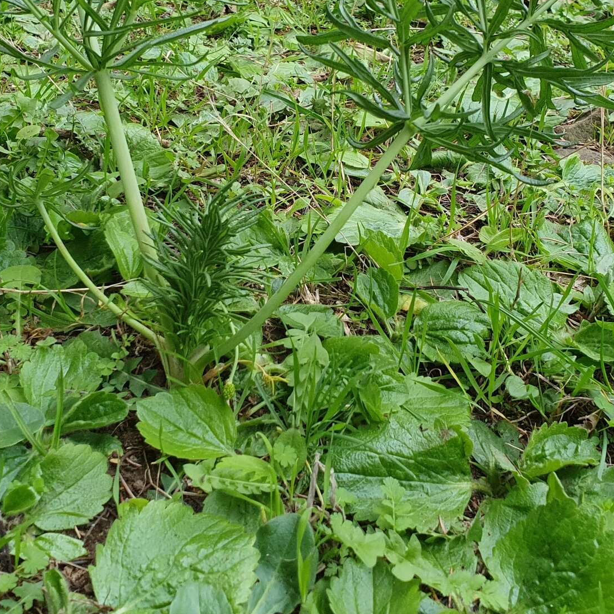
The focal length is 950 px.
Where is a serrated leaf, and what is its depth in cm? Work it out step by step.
Pixel: (71, 487)
Opposite edges: (49, 529), (90, 447)
Size in the image = sqrt((90 - 49)^2 + (529 - 447)^2) = 92 px
True size: about 5.2 cm
Depth = focal length * true size / size in the image = 950 * 5.2 / 92 = 53.7 cm
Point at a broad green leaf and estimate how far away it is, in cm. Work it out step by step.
Pixel: (406, 465)
Opposite edges: (328, 455), (472, 479)
Size in the image = sqrt((472 - 328)^2 + (479 - 455)^2) = 146 px
True size: about 8.8 cm
Depth = focal length * true size / size in the image = 950 * 8.8 / 146 = 57.3 cm
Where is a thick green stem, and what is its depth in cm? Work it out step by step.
Pixel: (316, 246)
Opposite edges: (199, 363), (414, 130)
Size in the image = sqrt((414 - 199)^2 + (363 - 130)^2) = 317 px
True size: about 18.7 cm
Depth = focal length * true size / size in the image = 950 * 18.7 / 317 = 56.0 cm
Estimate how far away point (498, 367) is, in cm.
66.3
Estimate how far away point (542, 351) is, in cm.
64.8
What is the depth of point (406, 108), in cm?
56.0
